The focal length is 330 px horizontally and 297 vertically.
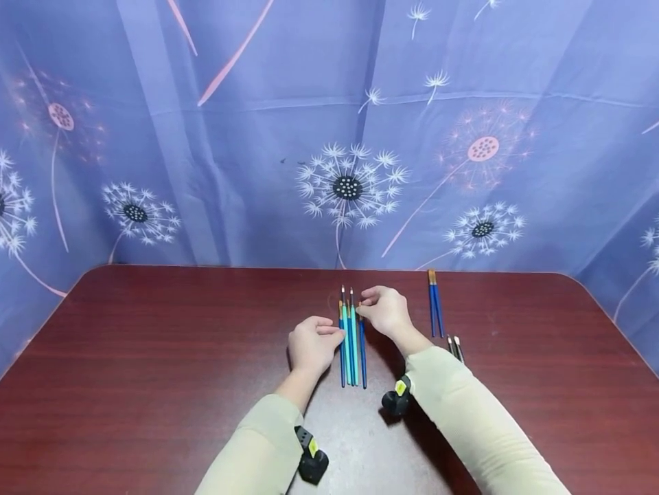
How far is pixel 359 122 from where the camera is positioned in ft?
1.453

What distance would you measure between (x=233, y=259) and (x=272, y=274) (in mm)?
84

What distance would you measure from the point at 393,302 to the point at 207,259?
1.236 ft

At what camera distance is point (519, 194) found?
1.819 ft

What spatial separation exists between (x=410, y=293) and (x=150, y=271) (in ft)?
1.726

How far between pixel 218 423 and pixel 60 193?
0.480 metres

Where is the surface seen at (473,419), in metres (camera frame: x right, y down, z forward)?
(0.154, 0.204, 0.354)

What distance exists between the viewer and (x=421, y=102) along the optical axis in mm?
430

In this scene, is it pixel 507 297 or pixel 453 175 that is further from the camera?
pixel 507 297

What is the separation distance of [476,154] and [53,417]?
28.22 inches

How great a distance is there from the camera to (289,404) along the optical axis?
38.3 centimetres

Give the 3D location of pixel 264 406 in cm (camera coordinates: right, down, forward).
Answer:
(-7.6, 20.6, 37.9)

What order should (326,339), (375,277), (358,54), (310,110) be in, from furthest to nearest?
1. (375,277)
2. (326,339)
3. (310,110)
4. (358,54)

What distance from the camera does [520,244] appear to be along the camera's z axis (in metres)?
0.642

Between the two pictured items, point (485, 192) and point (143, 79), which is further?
point (485, 192)

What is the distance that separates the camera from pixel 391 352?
537mm

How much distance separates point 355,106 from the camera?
429 millimetres

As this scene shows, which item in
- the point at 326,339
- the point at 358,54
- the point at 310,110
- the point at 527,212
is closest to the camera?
the point at 358,54

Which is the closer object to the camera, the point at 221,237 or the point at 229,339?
the point at 229,339

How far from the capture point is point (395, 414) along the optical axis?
433 mm

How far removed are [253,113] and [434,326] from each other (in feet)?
1.563

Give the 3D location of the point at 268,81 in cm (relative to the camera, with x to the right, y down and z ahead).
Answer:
(-7.6, -23.1, 40.5)

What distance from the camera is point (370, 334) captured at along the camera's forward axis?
1.816 feet
